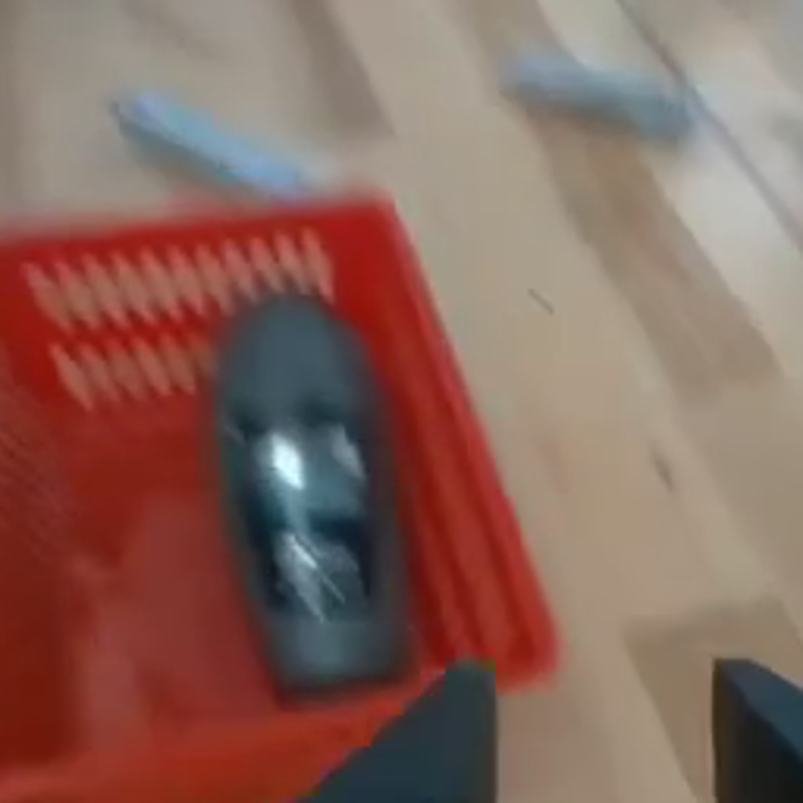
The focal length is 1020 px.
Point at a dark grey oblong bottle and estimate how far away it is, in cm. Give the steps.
Pixel: (308, 459)
Opposite edges: (223, 508), (393, 478)
Apparent size = √((393 − 223)² + (508 − 478)²) = 173 px
True size ≈ 4.1 cm
Distance from the camera = focal length × true size / apparent size = 1020 × 4.1 / 173 = 24.2 cm
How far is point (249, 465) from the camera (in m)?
0.243
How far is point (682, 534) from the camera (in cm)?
28.9
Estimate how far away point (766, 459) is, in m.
0.309
